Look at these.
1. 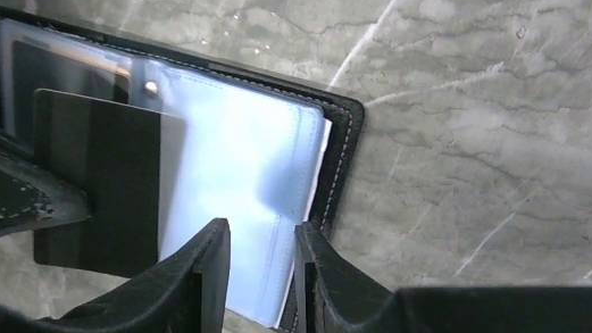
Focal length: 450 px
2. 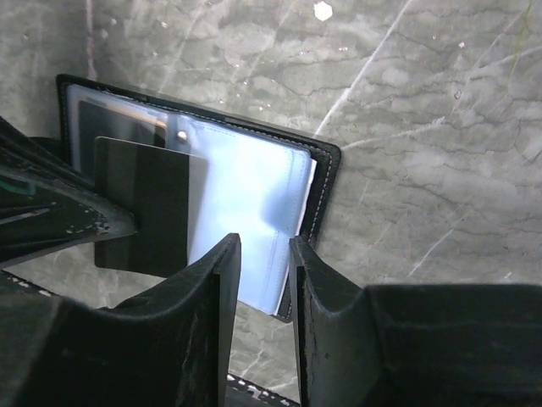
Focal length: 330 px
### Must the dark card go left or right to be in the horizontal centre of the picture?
right

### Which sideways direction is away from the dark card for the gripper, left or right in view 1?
right

